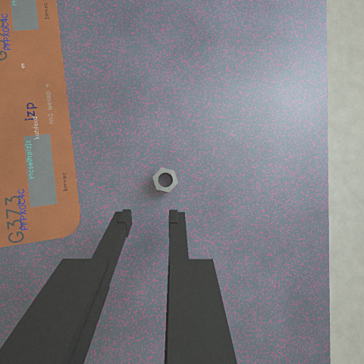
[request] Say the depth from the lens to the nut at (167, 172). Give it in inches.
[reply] 7.4 inches
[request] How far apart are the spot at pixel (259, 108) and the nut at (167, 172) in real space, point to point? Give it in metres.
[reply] 0.112 metres
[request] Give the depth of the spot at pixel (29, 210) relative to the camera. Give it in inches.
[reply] 7.0 inches
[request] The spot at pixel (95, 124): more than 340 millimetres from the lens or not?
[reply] No
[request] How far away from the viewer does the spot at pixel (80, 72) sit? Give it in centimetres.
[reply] 19.4 centimetres
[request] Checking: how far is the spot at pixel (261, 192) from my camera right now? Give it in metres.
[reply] 0.208 metres
